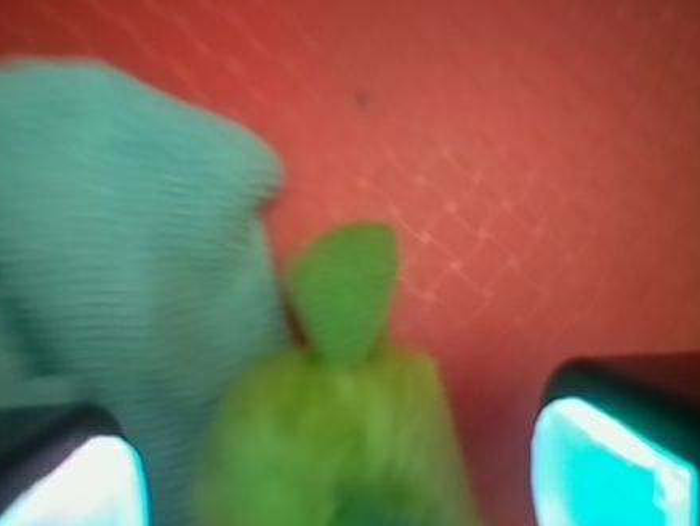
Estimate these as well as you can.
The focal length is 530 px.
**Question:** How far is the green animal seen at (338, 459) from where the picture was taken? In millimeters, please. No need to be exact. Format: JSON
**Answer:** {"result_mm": 77}

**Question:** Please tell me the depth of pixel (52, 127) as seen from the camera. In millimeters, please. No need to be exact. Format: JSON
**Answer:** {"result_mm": 105}

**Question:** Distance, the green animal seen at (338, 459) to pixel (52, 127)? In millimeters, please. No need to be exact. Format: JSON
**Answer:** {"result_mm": 87}

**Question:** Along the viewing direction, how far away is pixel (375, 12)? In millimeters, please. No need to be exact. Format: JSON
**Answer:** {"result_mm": 114}

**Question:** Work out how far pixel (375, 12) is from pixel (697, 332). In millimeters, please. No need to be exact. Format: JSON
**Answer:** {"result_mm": 100}

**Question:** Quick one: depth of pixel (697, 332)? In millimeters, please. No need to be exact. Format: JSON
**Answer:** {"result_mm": 112}

